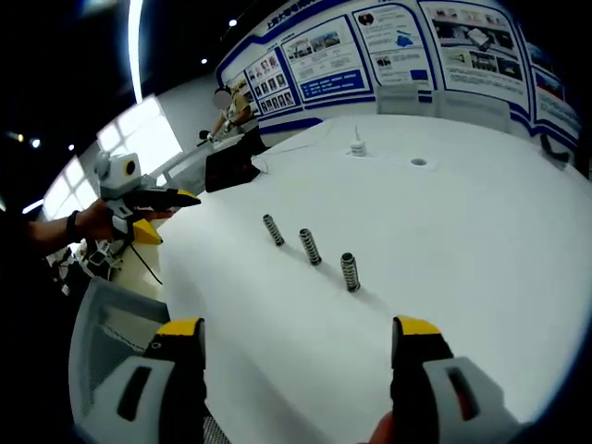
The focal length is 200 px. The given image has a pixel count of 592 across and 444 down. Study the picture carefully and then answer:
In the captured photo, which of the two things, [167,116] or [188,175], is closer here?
[188,175]

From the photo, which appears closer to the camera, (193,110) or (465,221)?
(465,221)

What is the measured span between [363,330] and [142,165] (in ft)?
15.270

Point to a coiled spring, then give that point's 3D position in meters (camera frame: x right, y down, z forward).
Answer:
[351,270], at (0.053, 0.043, 0.192)

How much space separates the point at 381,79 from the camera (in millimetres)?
1487

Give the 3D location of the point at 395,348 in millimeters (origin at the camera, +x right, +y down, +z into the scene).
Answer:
(52, 64, 81)

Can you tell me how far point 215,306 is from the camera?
0.259m

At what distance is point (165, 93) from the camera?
8.988 ft

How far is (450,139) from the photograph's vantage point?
1.444 ft

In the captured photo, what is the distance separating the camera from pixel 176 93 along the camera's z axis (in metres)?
2.917

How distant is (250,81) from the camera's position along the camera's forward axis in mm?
2804

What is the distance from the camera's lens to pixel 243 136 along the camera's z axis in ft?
6.743

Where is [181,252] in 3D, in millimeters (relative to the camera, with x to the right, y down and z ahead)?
(-288, 59, 414)

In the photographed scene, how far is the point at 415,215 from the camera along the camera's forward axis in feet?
0.879

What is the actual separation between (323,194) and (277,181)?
0.583 feet

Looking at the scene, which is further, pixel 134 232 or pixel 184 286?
pixel 184 286

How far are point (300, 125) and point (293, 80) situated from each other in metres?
0.783

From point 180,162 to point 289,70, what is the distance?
7.178 feet
